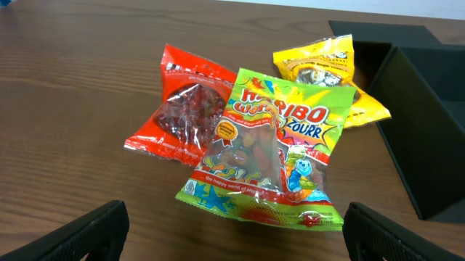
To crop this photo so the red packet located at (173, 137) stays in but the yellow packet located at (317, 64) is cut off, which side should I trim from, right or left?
right
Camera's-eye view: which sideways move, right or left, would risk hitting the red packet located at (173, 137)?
left
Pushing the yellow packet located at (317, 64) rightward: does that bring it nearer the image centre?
no
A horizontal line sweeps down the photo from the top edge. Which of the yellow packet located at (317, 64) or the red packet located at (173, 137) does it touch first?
the yellow packet
